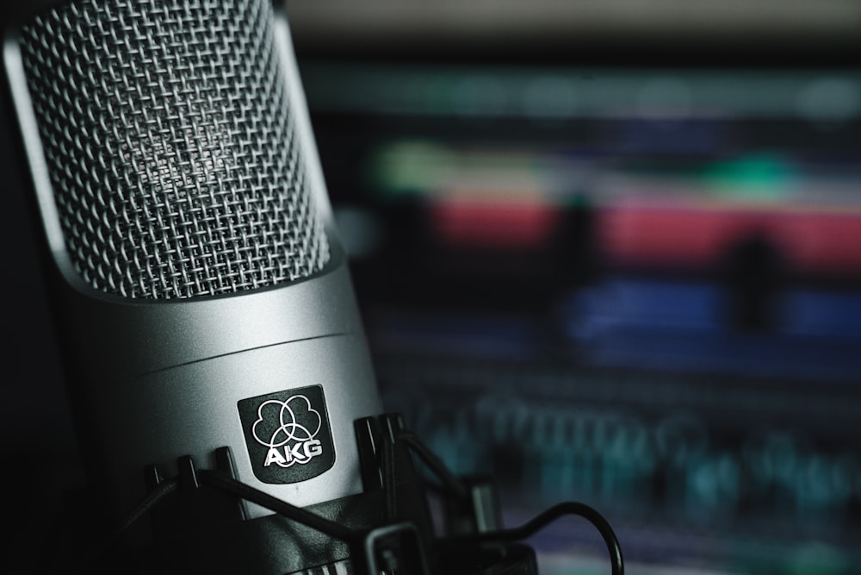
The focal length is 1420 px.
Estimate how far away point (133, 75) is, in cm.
25.1
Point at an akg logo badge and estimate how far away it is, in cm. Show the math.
Pixel: (288, 434)
Edge pixels: (275, 393), (302, 480)
Apparent size = sqrt((302 - 275)^2 + (480 - 393)^2) = 91 px
Actual size: about 1.6 cm
Distance from the camera = focal length * actual size / apparent size = 1420 * 1.6 / 91 = 25.0 cm
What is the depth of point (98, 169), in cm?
25.3
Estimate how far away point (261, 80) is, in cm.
26.7
